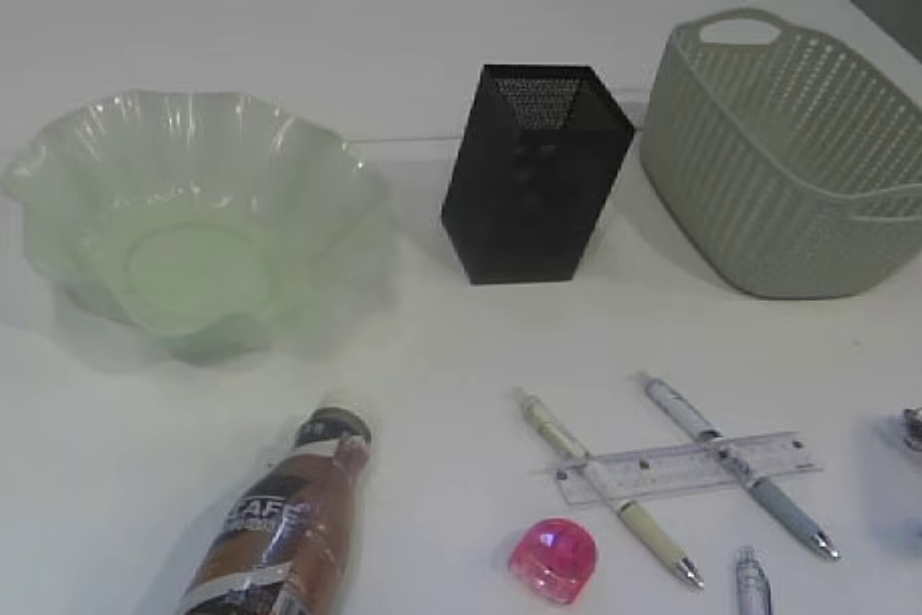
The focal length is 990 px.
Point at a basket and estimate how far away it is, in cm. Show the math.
Location: (812, 220)
Endpoints: (670, 41), (897, 267)
Size in the image = √((897 - 670)² + (267 - 41)²) = 320 px
Actual size ≈ 21.0 cm
Distance = focal length × actual size / size in the image = 990 × 21.0 / 320 = 65.0 cm
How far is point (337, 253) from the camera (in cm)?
59.1
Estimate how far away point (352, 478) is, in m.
0.47
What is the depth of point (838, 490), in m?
0.56
